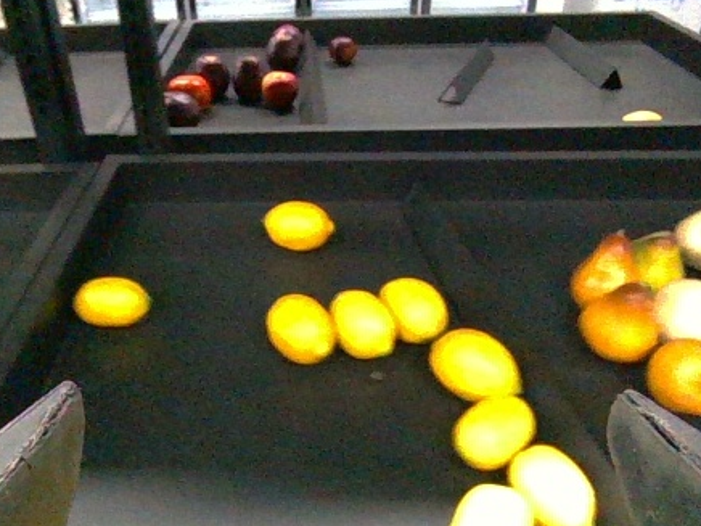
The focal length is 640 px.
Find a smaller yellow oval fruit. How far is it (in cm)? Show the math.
Position in the image: (298, 226)
Endpoints: (264, 226), (333, 226)
Span in pixels = 333 - 264 = 69 px
Actual span ≈ 9.5 cm
Distance from the camera = focal length · actual span / span in pixels = 640 · 9.5 / 69 = 88.1 cm
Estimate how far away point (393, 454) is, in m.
0.61
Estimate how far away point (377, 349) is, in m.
0.69
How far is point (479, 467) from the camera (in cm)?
57.2
